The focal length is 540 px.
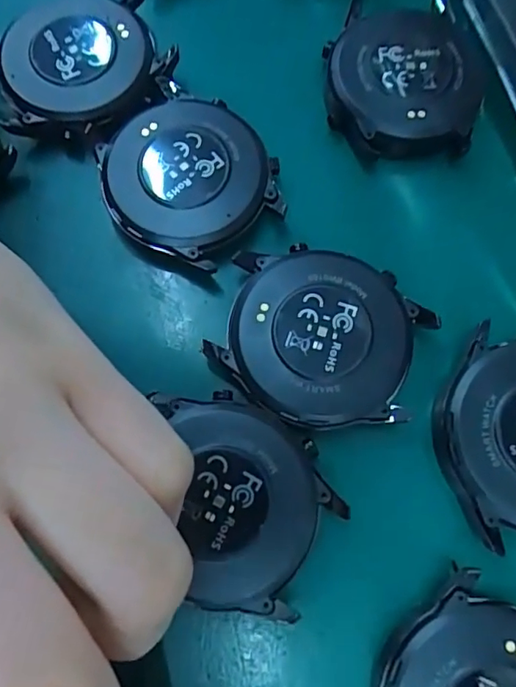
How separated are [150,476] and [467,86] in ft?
0.44

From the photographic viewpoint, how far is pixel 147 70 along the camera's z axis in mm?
149

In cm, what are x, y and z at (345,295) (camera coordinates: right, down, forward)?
(2.2, -1.2, 13.3)

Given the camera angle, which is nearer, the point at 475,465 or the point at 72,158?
the point at 475,465

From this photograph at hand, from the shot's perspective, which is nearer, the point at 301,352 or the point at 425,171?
the point at 301,352

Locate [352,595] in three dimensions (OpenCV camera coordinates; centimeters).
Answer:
(2.2, 5.9, 12.8)

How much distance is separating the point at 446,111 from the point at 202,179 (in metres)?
0.07

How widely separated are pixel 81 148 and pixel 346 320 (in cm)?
8.9

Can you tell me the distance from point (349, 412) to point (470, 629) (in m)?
0.05

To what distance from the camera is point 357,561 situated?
0.13m

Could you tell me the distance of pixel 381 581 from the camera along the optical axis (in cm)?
13.0

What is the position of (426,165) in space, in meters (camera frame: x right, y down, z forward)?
(0.049, -0.052, 0.155)

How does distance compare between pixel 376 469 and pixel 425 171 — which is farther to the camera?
pixel 425 171

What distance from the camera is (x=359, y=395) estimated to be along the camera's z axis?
129 millimetres

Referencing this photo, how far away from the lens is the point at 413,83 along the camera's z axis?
148mm

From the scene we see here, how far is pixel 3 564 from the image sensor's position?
8.2 cm

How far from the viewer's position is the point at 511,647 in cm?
11.6

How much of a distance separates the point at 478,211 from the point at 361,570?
0.338 feet

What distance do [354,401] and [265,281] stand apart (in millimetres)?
37

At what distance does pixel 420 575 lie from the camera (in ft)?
0.43

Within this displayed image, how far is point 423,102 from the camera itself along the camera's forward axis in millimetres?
146
